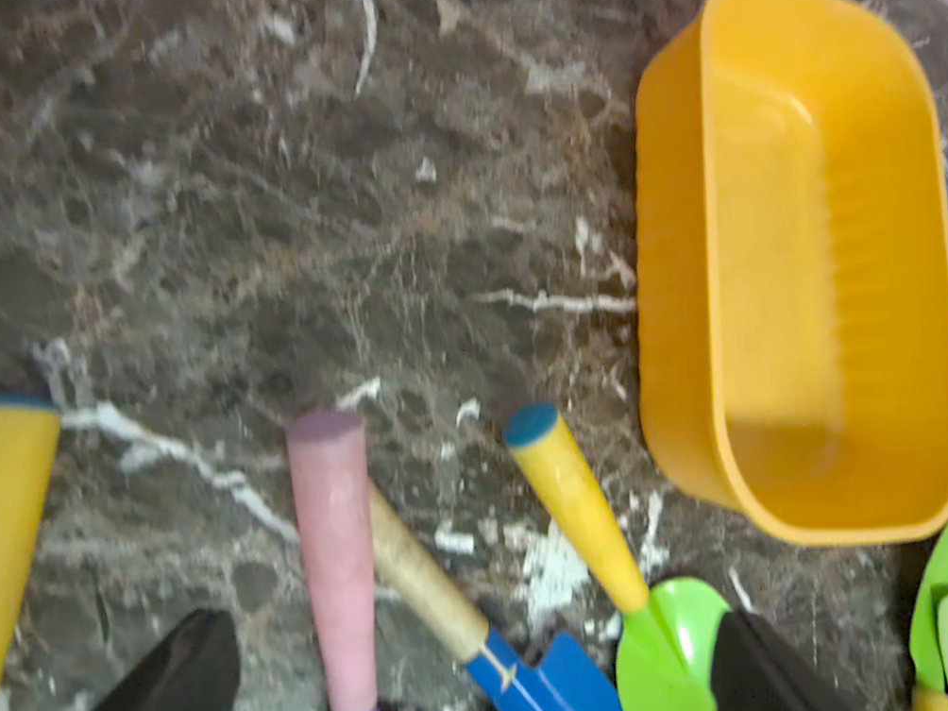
**Question:** To start with the rightmost of the two items in the image, which should the arm pick up, the yellow handle at pixel (539, 439) or the pink handle at pixel (326, 439)?
1. the yellow handle 2. the pink handle
**Answer:** 1.

**Question:** If a divider is placed between the pink handle at pixel (326, 439) and the yellow handle at pixel (539, 439), on which side of it in the image does the yellow handle at pixel (539, 439) end up, left or right?
1. right 2. left
**Answer:** 1.

